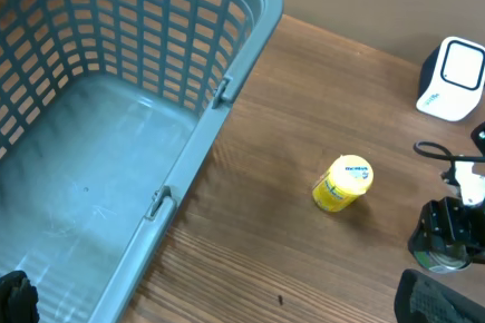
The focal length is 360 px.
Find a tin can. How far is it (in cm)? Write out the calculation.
Pixel: (342, 185)
Edges: (327, 169), (356, 197)
Size in the image = sqrt((356 - 327)^2 + (197 - 169)^2) = 40 px
True size ≈ 5.2 cm
Depth = focal length * true size / size in the image = 360 * 5.2 / 40 = 46.8 cm
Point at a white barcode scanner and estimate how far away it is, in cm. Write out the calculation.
Pixel: (454, 70)
Edges: (440, 117), (464, 39)
Size in the image = sqrt((464 - 440)^2 + (117 - 39)^2) = 82 px
True size ≈ 14.1 cm
Depth = focal length * true size / size in the image = 360 * 14.1 / 82 = 61.9 cm
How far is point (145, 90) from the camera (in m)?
0.558
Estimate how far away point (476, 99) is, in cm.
61.8
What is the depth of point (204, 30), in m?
0.426
